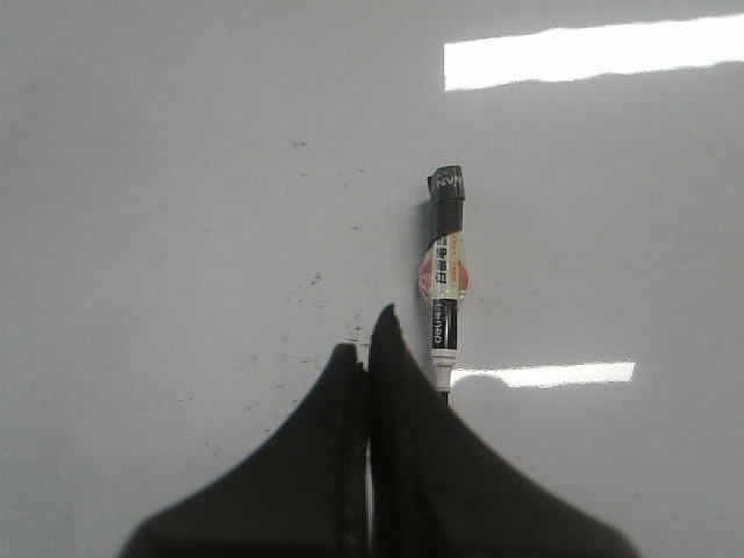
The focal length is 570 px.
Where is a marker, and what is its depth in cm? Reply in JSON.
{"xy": [443, 270], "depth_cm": 32.7}
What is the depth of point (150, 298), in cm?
35.8
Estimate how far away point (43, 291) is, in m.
0.36
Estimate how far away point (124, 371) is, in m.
0.35
